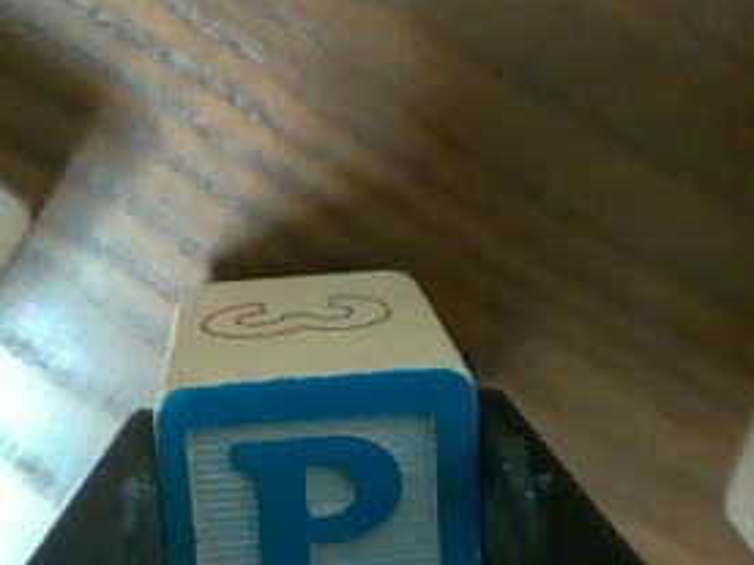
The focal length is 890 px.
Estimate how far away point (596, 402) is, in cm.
11.8
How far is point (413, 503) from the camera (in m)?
0.08
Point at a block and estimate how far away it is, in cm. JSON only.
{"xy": [315, 421], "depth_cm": 7.7}
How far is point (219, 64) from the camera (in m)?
0.11
